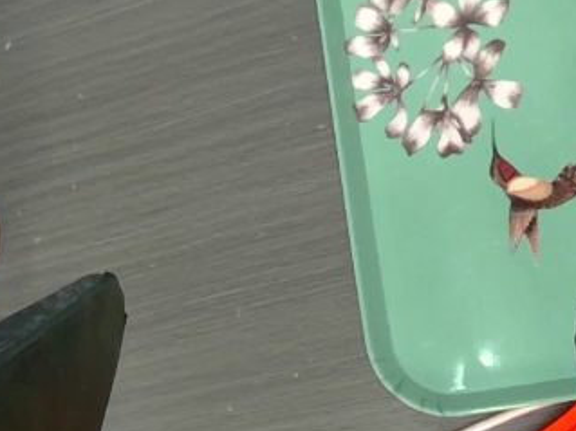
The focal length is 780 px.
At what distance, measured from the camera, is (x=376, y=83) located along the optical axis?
0.47 metres

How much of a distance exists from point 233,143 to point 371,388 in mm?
175

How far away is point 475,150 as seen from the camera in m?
0.44

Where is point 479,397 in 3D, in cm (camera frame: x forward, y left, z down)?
(41.2, -10.3, 9.8)

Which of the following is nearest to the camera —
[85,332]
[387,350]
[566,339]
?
[85,332]

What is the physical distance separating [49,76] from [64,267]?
0.14 meters

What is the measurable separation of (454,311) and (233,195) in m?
0.15

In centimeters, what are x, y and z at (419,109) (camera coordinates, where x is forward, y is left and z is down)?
(45.8, -7.9, -6.3)

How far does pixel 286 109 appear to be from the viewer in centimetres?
49.1

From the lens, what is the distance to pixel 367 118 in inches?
18.42

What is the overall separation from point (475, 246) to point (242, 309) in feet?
0.47

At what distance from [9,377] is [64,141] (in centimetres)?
45.6

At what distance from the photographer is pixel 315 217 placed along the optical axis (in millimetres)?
471

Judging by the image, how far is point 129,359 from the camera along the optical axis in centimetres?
49.4

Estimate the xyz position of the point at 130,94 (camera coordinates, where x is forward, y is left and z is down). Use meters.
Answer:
(0.531, 0.103, -0.081)

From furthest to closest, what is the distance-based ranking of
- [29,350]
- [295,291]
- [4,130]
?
[4,130] → [295,291] → [29,350]

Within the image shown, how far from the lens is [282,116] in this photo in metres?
0.49

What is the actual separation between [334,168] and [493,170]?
96 millimetres

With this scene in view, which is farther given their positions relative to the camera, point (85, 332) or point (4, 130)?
point (4, 130)

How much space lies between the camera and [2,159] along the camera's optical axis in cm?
55.5

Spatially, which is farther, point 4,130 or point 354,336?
point 4,130

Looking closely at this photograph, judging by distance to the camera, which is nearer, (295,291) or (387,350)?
(387,350)

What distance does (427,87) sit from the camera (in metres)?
0.46
